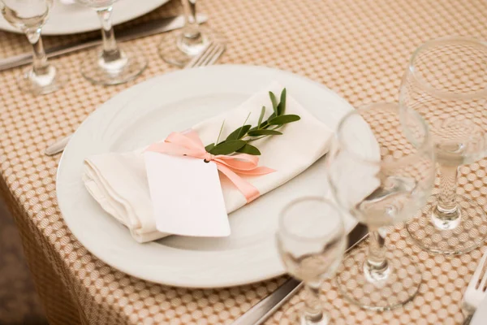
[request] Between the silver fork at (x=195, y=62) and the ribbon bow at (x=221, y=161), what's the distance?
[A] 19 centimeters
[B] 29 centimeters
[C] 45 centimeters
[D] 12 centimeters
[reply] A
[request] depth from camera for the wine glass at (x=380, y=197)
[A] 293 centimeters
[B] 150 centimeters
[C] 77 centimeters
[reply] C
[request] Has the silver fork at (x=195, y=62) got more than 70 centimeters of space between it and the camera?
[A] Yes
[B] No
[reply] A
[request] How far would I have to move to get from the point at (x=339, y=138) to the wine glass at (x=380, y=197) in a straight line?
[A] 2 centimeters
[B] 3 centimeters
[C] 5 centimeters
[reply] C
[request] Which one's nearer, the ribbon bow or the point at (x=339, y=138)?
[A] the point at (x=339, y=138)
[B] the ribbon bow
[reply] A
[request] Tell me the distance from the viewpoint to the folded white napkin.
[A] 44 centimeters
[B] 92 centimeters
[reply] B
[request] Need the farther of the point at (x=239, y=263) and the point at (x=84, y=108) from the camera.
[A] the point at (x=239, y=263)
[B] the point at (x=84, y=108)
[reply] B
[request] Measure how far the folded white napkin at (x=275, y=153) and the point at (x=84, y=108) are from each other.
[A] 36 centimeters
[B] 22 centimeters
[C] 60 centimeters
[D] 100 centimeters
[reply] B
